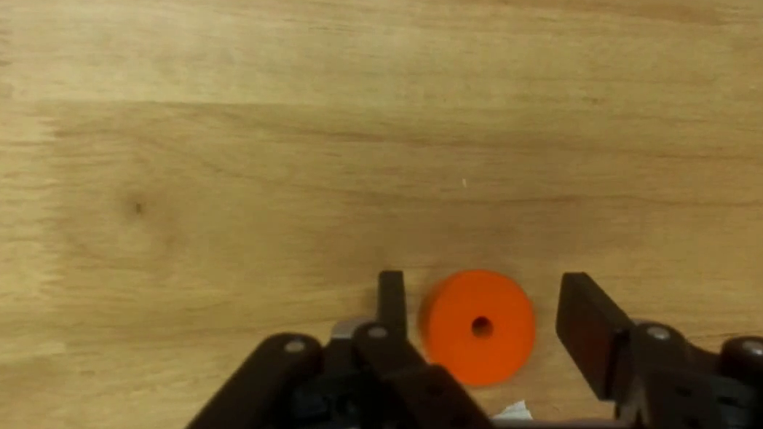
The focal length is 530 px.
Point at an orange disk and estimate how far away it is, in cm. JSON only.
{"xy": [481, 348], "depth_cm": 16.9}
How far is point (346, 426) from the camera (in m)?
0.12
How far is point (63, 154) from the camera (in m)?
0.16
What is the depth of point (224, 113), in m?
0.17
